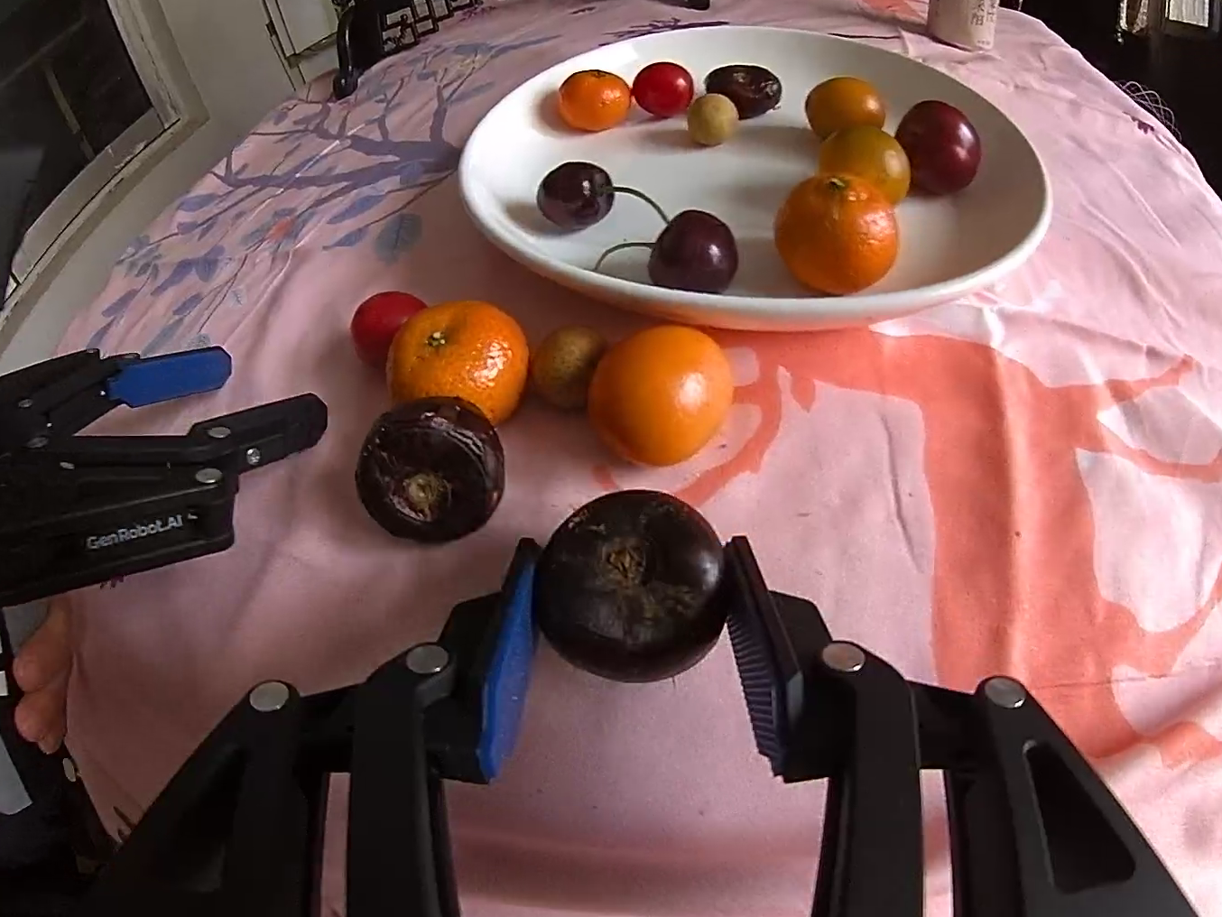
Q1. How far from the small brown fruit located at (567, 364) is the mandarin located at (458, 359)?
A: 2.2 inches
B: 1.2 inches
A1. B: 1.2 inches

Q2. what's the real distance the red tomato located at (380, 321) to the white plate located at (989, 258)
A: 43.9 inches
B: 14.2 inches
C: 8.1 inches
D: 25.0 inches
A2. C: 8.1 inches

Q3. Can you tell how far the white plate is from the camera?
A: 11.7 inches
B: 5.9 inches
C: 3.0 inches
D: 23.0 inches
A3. B: 5.9 inches

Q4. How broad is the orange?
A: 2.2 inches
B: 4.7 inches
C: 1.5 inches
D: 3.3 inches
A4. C: 1.5 inches

